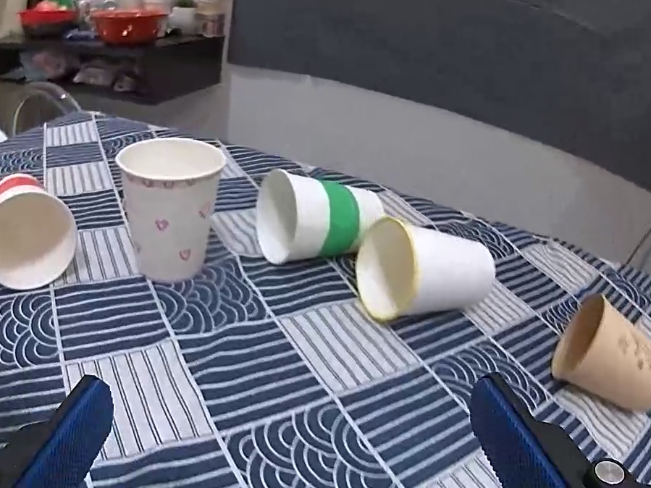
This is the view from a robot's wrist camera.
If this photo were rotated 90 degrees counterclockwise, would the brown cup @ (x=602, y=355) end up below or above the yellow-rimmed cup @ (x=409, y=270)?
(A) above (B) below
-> (A)
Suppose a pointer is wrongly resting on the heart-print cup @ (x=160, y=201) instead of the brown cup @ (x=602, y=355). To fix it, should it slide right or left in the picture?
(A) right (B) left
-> (A)
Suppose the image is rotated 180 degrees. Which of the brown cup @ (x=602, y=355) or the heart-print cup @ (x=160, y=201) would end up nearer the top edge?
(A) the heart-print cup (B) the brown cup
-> (B)
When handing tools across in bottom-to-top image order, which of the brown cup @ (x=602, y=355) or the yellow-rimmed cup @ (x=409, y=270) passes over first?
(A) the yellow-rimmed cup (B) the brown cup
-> (B)
